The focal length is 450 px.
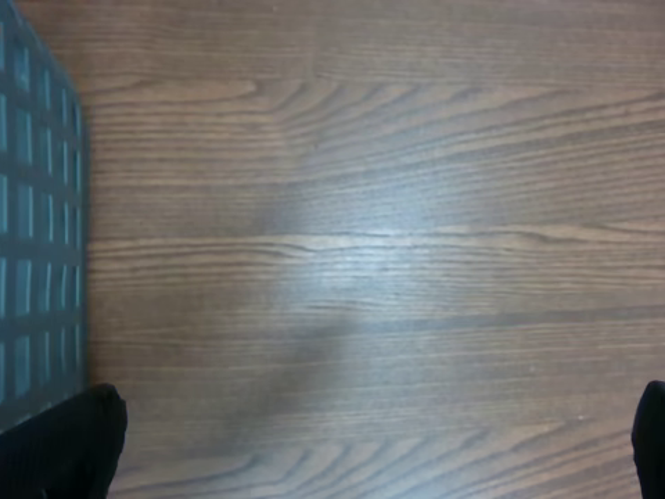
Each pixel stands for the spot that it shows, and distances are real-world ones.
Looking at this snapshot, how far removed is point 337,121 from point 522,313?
218mm

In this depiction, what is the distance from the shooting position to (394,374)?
0.349 metres

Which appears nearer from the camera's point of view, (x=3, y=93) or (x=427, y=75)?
(x=3, y=93)

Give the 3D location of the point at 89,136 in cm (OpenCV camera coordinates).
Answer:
(-17.8, -8.3, 34.3)

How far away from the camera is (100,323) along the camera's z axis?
1.101ft

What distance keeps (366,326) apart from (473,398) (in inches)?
4.11

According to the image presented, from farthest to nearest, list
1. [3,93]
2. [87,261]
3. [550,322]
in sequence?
[550,322] > [87,261] > [3,93]

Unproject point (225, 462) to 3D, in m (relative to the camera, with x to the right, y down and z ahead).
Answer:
(-0.078, 0.157, 0.336)

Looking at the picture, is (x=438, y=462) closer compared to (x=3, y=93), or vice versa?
(x=3, y=93)

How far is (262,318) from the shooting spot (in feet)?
1.130

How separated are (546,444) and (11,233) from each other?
1.281 feet

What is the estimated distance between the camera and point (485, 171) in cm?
36.6

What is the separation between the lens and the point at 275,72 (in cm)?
35.9

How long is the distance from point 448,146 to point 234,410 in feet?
0.872

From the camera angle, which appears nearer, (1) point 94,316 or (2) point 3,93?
(2) point 3,93

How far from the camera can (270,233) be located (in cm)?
34.9

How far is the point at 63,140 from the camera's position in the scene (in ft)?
0.948

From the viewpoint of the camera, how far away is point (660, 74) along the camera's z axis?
1.267 feet

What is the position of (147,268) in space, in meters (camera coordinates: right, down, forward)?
(-0.135, 0.014, 0.341)

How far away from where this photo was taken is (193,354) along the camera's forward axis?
13.35 inches

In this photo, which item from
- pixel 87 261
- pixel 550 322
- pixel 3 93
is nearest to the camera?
pixel 3 93

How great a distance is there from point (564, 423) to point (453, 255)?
0.549ft

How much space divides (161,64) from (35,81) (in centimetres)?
11.6
